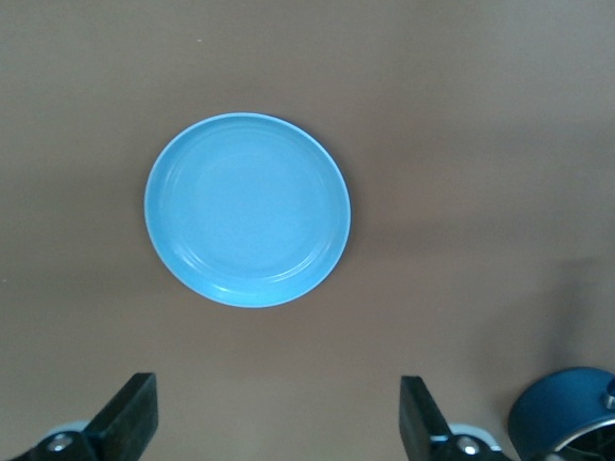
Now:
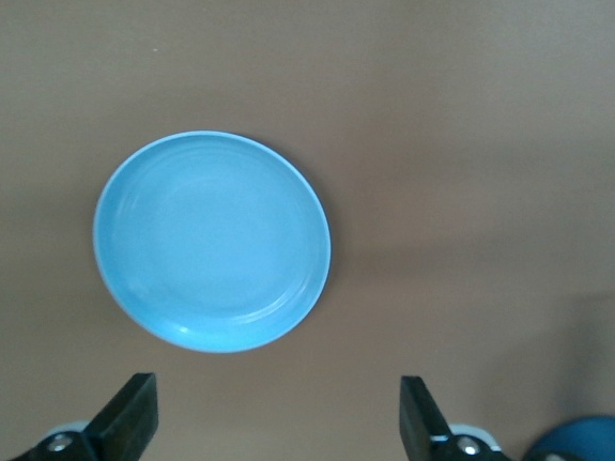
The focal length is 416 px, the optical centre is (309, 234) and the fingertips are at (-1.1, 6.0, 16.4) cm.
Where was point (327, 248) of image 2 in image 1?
[347, 216]
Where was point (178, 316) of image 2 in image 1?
[215, 276]
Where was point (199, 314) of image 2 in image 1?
[234, 275]
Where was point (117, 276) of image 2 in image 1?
[164, 242]
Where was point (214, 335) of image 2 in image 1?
[246, 293]
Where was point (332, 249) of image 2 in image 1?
[351, 217]
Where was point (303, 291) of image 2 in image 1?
[324, 255]
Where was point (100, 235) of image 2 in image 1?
[149, 206]
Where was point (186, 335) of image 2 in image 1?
[223, 292]
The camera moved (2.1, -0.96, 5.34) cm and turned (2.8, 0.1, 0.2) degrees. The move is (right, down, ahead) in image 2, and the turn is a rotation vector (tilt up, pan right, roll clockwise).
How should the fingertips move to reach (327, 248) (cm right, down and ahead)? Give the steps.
Match in image 1: (347, 216)
Lens distortion: small
Without the rotation = (347, 216) rotated by (-2.8, -0.1, -0.2) degrees = (346, 236)
Parallax in x = 346 - 327 = 19 px
Pixels from centre = 346 - 309 = 37 px
Depth = (focal length * move right - pixels from centre * move ahead) / parallax = (416 * 2.1 - 37 * 5.34) / 19 = (873.6 - 197.58) / 19 = 676.02 / 19 = 35.6 cm
Right of the camera = (x - centre x) * depth / focal length = (327 - 309) * 35.6 / 416 = 1.5 cm
Down from the camera = (y - centre y) * depth / focal length = (248 - 234) * 35.6 / 416 = 1.2 cm
From the fingertips = (right, down, depth) - fingertips = (1.5, 1.2, 35.6) - (-1.1, 6.0, 16.4) = (2.6, -4.8, 19.2) cm
If I closed now, would that point be between the fingertips? no
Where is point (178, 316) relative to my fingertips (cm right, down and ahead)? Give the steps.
Match in image 1: (215, 276)
Lens distortion: small
Without the rotation = (215, 276) rotated by (-2.8, -0.1, -0.2) degrees = (214, 297)
Parallax in x = 214 - 178 = 36 px
Pixels from centre = 214 - 309 = -95 px
Depth = (focal length * move right - pixels from centre * move ahead) / parallax = (416 * 2.1 - (-95) * 5.34) / 36 = (873.6 - (-507.3)) / 36 = 1380.9 / 36 = 38.4 cm
Right of the camera = (x - centre x) * depth / focal length = (178 - 309) * 38.4 / 416 = -12.1 cm
Down from the camera = (y - centre y) * depth / focal length = (316 - 234) * 38.4 / 416 = 7.6 cm
From the fingertips = (right, down, depth) - fingertips = (-12.1, 7.6, 38.4) - (-1.1, 6.0, 16.4) = (-11.0, 1.6, 22.0) cm
If I closed now, would that point be between the fingertips? no
